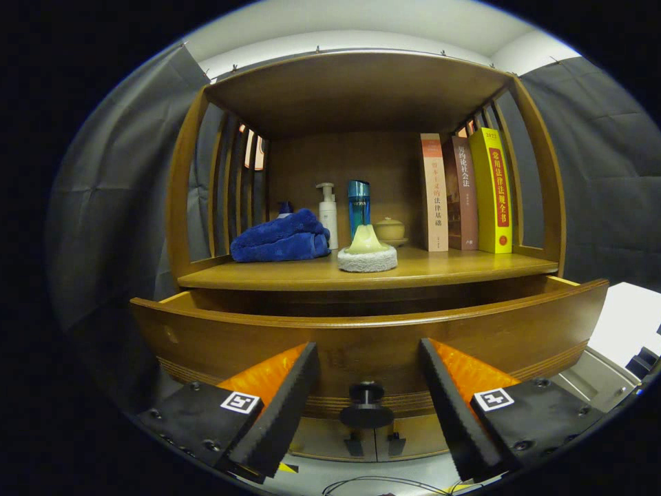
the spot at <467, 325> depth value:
0.129 m.
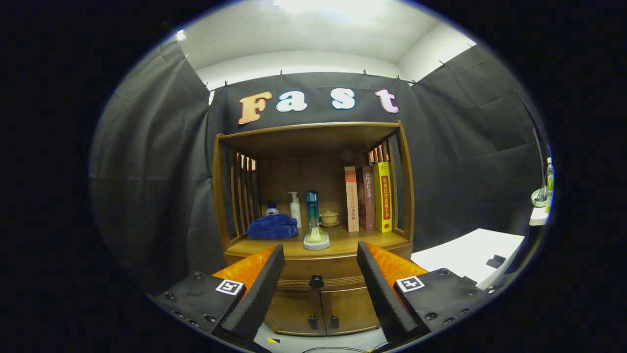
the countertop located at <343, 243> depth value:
0.471 m.
